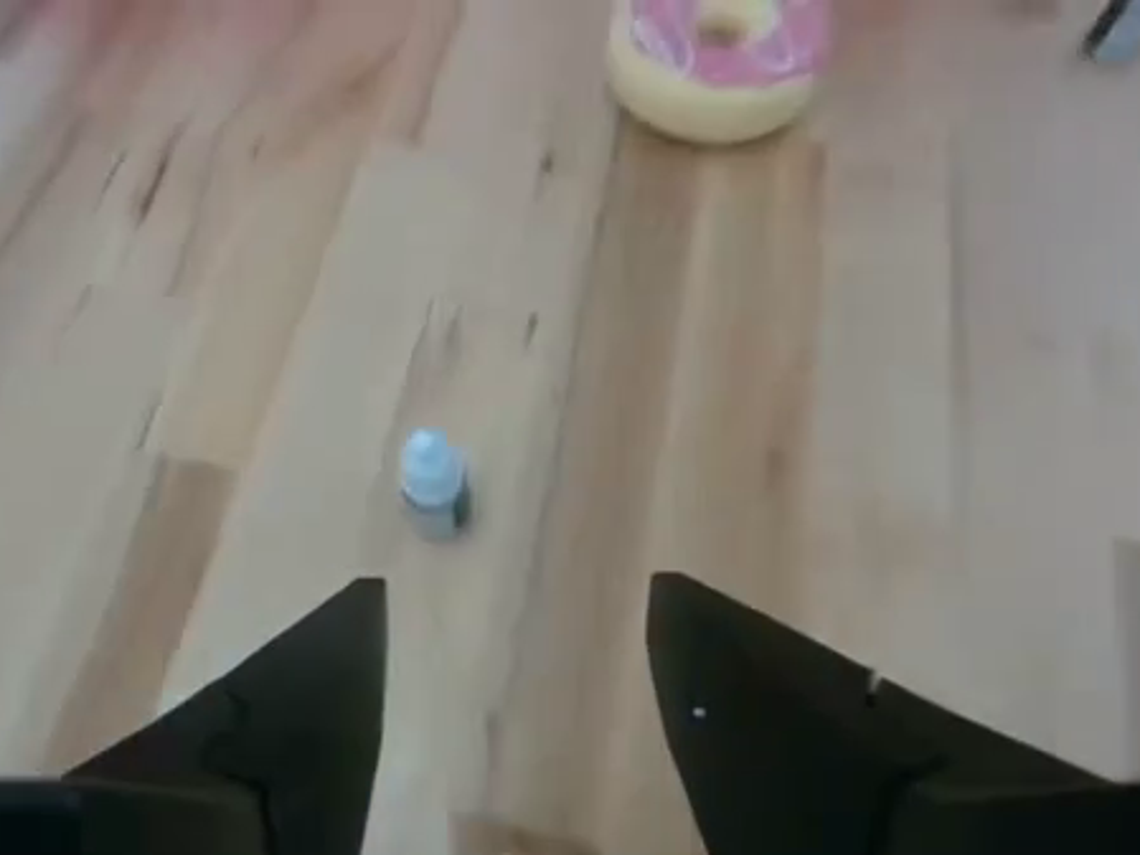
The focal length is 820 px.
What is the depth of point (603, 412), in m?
0.28
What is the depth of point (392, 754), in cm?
23.5
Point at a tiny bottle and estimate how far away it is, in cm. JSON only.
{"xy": [432, 478], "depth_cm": 23.8}
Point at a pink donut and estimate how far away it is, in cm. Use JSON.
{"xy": [722, 57], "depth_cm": 30.2}
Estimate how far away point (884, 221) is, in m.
0.30
